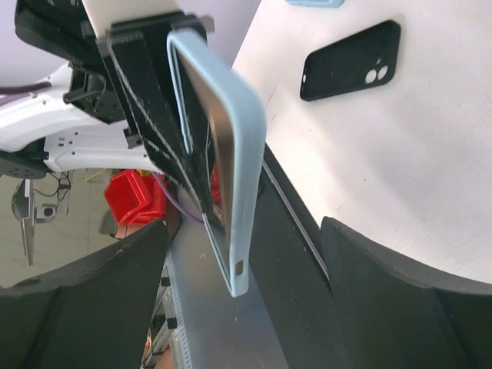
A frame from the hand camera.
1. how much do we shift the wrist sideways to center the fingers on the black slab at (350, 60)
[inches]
Right 5.4 in.
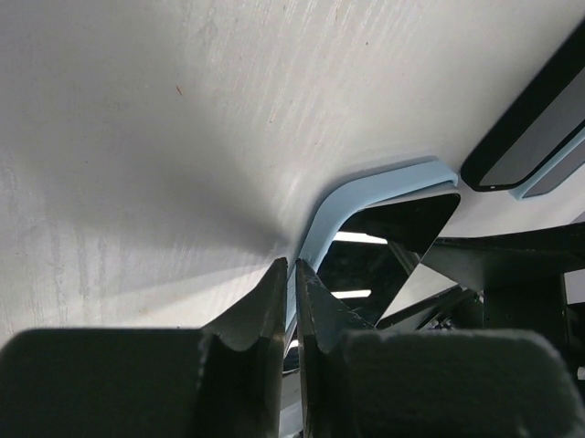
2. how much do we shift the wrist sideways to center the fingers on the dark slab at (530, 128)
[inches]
Right 4.5 in.
